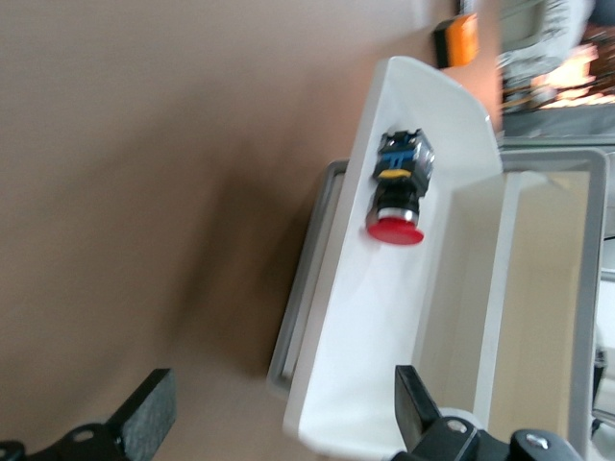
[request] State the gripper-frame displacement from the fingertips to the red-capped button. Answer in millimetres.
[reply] 75 right, then 54 up, then 128 forward
